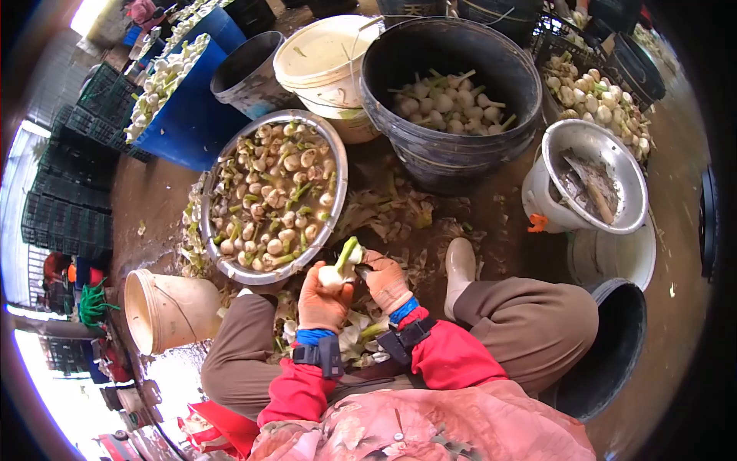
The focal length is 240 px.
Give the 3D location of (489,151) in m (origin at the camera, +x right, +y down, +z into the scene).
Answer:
(0.213, -0.119, 0.327)

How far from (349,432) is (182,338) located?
2.521 feet

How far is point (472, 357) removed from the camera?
26.7 centimetres

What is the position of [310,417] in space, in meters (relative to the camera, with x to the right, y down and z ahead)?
(-0.075, 0.298, 0.269)

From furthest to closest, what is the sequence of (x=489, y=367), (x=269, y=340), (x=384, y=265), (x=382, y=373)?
(x=269, y=340)
(x=382, y=373)
(x=384, y=265)
(x=489, y=367)

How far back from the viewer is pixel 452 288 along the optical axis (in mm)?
562

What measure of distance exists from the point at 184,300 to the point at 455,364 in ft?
2.724

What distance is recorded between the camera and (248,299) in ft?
1.808

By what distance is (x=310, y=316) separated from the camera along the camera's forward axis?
1.270 feet

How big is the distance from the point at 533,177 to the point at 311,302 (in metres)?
0.636

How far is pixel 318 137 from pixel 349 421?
68.8 centimetres

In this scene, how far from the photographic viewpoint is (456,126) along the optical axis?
52.4cm

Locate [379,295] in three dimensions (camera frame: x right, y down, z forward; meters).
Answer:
(0.034, 0.116, 0.375)

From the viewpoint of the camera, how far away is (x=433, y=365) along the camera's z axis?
300 mm

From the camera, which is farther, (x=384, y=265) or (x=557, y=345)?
(x=384, y=265)

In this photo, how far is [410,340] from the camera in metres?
0.346

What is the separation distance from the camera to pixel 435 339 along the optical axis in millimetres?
324

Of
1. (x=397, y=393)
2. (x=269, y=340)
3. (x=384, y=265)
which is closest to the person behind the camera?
(x=397, y=393)

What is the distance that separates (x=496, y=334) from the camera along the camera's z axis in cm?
28.7

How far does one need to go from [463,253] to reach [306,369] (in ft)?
1.607

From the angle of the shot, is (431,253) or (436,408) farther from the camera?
(431,253)

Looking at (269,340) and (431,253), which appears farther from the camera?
(431,253)

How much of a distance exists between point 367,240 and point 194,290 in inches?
27.01
